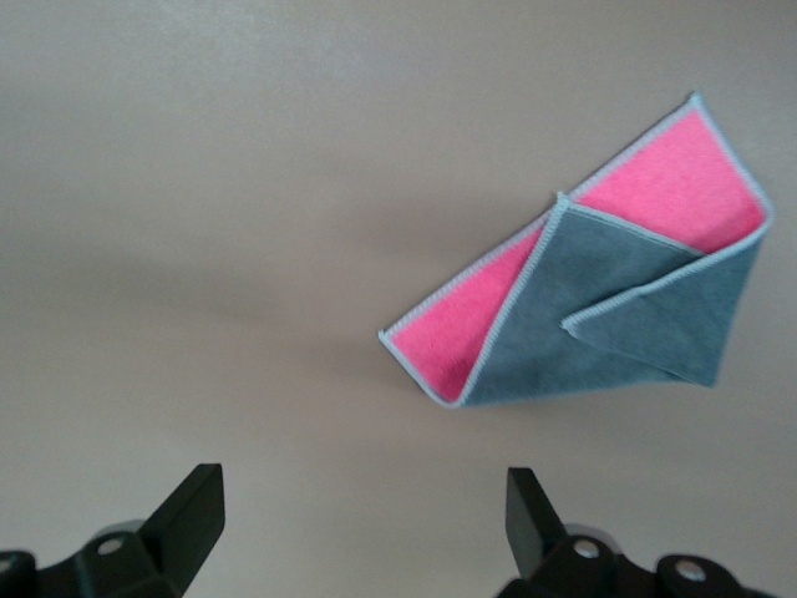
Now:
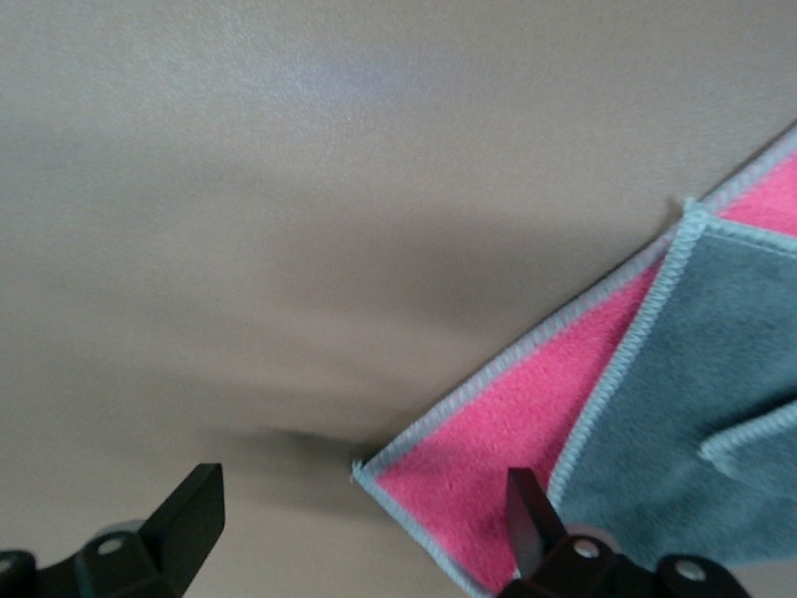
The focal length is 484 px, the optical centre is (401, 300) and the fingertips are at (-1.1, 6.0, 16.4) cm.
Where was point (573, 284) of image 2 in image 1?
[501, 234]
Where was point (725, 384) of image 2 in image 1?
[575, 289]
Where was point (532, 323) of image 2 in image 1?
[478, 255]
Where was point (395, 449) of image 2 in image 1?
[402, 323]
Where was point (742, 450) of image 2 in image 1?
[581, 323]
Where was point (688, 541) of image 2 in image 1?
[558, 376]
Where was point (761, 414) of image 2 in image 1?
[591, 305]
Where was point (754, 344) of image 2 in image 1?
[590, 269]
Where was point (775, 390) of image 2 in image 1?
[599, 293]
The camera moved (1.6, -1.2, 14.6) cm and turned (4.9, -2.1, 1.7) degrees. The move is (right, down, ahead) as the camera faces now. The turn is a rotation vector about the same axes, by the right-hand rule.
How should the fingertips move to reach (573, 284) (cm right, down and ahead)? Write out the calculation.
Same point in image 1: (501, 234)
Lens distortion: small
With the camera's turn undone = (501, 234) rotated by (-4.9, 2.1, -1.7) degrees = (517, 272)
Disparity in x = 517 - 573 = -56 px
Pixels from centre = 517 - 401 = 116 px
Depth = (focal length * move right - pixels from centre * move ahead) / disparity = (484 * 1.6 - 116 * 14.6) / (-56) = (774.4 - 1693.6) / (-56) = -919.2 / (-56) = 16.4 cm
Right of the camera = (x - centre x) * depth / focal length = (573 - 401) * 16.4 / 484 = 5.8 cm
Down from the camera = (y - centre y) * depth / focal length = (284 - 300) * 16.4 / 484 = -0.5 cm
From the fingertips = (right, down, depth) - fingertips = (5.8, -0.5, 16.4) - (-1.1, 6.0, 16.4) = (6.9, -6.5, 0.0) cm
Between the fingers? no
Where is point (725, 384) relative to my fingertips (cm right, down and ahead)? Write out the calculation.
Same point in image 1: (575, 289)
Lens distortion: small
With the camera's turn undone = (575, 289) rotated by (-4.9, 2.1, -1.7) degrees = (596, 325)
Disparity in x = 596 - 725 = -129 px
Pixels from centre = 596 - 401 = 195 px
Depth = (focal length * move right - pixels from centre * move ahead) / disparity = (484 * 1.6 - 195 * 14.6) / (-129) = (774.4 - 2847) / (-129) = -2072.6 / (-129) = 16.1 cm
Right of the camera = (x - centre x) * depth / focal length = (725 - 401) * 16.1 / 484 = 10.8 cm
Down from the camera = (y - centre y) * depth / focal length = (384 - 300) * 16.1 / 484 = 2.8 cm
From the fingertips = (right, down, depth) - fingertips = (10.8, 2.8, 16.1) - (-1.1, 6.0, 16.4) = (11.9, -3.2, -0.3) cm
Between the fingers? no
